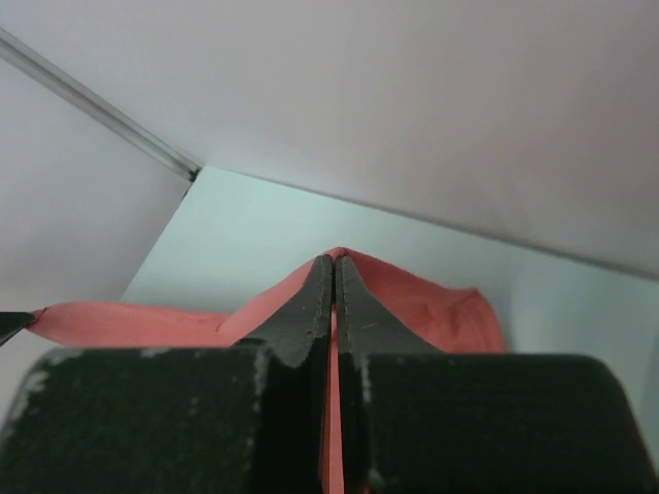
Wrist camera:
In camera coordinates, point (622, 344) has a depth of 254 mm.
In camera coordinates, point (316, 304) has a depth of 93 mm.
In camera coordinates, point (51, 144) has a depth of 616 mm.
